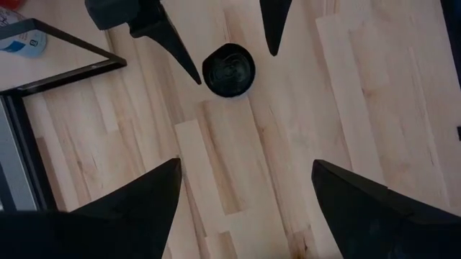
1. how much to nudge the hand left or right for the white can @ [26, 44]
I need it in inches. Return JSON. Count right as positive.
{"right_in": -11.9}
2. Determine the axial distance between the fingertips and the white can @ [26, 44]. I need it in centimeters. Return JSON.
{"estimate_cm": 25.1}
